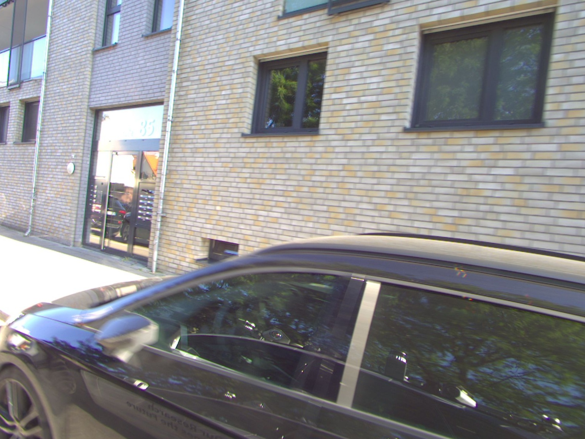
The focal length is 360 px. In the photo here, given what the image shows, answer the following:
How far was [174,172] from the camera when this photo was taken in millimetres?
6786

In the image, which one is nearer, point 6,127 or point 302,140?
point 302,140

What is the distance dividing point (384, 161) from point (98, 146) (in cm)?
705

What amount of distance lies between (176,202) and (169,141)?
115cm

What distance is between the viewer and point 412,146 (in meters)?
4.53

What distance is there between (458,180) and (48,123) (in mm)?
10242

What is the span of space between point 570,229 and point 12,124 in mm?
13704

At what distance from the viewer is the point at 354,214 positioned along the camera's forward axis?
485cm

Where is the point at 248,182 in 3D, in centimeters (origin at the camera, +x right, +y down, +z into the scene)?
(-73, -58, 587)

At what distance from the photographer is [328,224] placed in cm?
505

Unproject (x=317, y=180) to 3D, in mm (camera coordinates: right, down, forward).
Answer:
(358, -540, 5180)

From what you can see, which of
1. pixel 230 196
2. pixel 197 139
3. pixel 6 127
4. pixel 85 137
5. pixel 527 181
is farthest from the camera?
pixel 6 127

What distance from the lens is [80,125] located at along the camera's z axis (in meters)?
8.68

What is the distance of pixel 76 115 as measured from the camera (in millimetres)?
8814

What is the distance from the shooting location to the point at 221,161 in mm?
6161

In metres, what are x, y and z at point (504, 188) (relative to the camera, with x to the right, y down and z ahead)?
(2.28, -0.32, 3.99)

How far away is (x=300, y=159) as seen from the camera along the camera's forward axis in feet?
17.5

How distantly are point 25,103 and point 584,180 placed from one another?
1342cm

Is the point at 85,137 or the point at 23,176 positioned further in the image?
the point at 23,176

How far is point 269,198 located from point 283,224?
1.55 ft

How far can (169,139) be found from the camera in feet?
22.5

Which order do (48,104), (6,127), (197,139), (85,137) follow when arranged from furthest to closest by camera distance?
(6,127) → (48,104) → (85,137) → (197,139)

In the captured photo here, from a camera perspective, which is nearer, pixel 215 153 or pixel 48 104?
pixel 215 153
